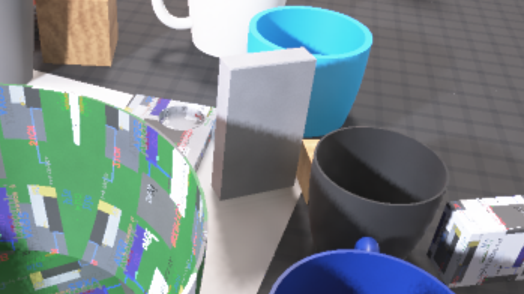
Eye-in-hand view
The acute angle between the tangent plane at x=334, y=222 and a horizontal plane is 85 degrees.
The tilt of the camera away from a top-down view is 56 degrees.
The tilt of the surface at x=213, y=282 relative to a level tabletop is 0 degrees.
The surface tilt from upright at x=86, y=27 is 0 degrees.
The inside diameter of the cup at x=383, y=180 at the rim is 7 cm.
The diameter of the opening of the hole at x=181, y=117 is 3 cm.
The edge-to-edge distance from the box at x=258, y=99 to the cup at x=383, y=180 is 3 cm.
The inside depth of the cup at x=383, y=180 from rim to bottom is 6 cm.
